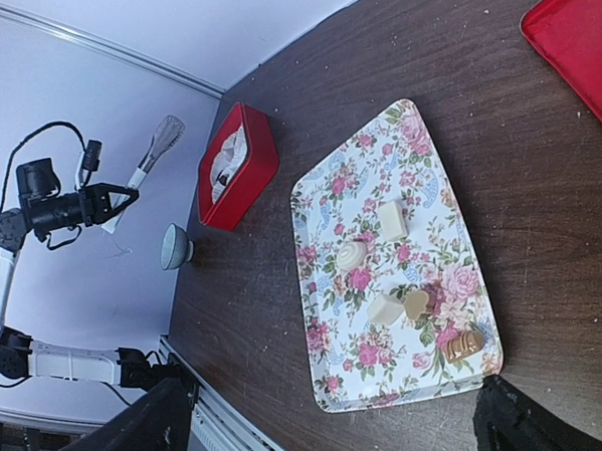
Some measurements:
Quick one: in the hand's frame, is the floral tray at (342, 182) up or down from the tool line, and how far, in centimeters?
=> down 3.7 centimeters
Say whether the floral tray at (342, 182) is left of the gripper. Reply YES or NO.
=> NO
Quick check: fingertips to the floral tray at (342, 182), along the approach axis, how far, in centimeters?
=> 33.5 centimeters
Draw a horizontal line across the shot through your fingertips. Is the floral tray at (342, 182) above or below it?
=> above
